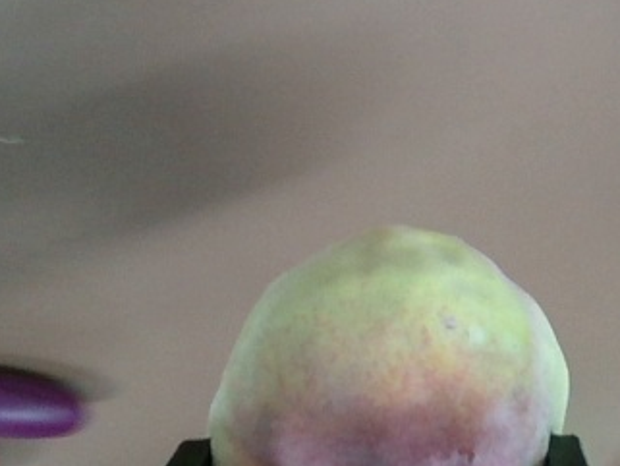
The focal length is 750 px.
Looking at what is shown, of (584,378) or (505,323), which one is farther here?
(584,378)

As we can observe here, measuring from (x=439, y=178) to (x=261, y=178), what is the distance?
0.328 feet

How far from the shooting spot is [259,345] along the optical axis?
0.481 feet

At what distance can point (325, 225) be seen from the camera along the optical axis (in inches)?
17.52

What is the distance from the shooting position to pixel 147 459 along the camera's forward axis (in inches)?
23.04

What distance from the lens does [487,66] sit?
1.239 feet

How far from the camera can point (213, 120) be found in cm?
40.3

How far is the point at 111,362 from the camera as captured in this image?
0.52 m

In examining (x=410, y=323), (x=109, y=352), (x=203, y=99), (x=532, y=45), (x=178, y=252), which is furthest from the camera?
(x=109, y=352)

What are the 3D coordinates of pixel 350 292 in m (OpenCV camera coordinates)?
(0.008, 0.011, 0.142)

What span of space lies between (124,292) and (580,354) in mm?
309

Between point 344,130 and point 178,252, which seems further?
point 178,252

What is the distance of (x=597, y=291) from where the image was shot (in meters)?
0.48

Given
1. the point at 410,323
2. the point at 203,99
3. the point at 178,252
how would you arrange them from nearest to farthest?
1. the point at 410,323
2. the point at 203,99
3. the point at 178,252

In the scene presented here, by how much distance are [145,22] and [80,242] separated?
0.482ft

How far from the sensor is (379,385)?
0.13 metres

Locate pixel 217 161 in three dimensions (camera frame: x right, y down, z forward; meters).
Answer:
(-0.049, -0.039, 0.419)

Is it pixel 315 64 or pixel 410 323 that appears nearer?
pixel 410 323

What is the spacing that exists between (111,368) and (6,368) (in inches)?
2.51

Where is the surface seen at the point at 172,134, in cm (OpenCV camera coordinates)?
(-7.1, -5.2, 40.9)

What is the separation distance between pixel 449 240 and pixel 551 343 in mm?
31

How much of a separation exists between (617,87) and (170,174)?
24.8 cm

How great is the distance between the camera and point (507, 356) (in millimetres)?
137
